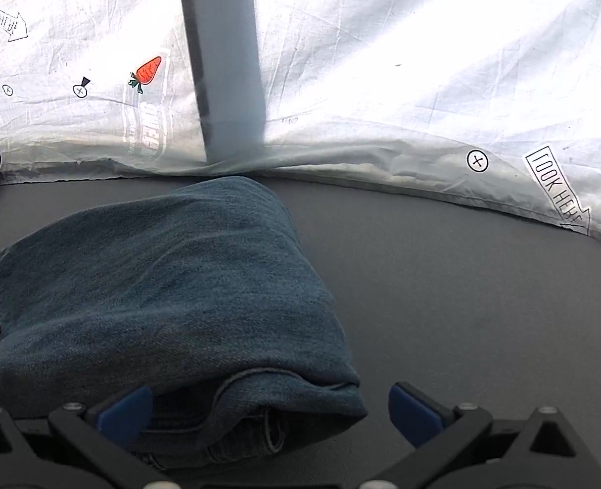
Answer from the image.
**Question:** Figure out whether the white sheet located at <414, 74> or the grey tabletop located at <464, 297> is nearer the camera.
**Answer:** the grey tabletop

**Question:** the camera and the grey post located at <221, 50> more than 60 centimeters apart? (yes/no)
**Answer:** no

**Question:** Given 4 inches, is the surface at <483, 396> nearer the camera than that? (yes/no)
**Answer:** no

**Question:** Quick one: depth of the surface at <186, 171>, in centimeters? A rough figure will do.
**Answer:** 47 centimeters

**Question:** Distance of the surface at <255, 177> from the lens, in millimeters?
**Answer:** 474 millimeters

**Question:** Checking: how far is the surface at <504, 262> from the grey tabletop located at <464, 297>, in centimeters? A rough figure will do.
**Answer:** 8 centimeters

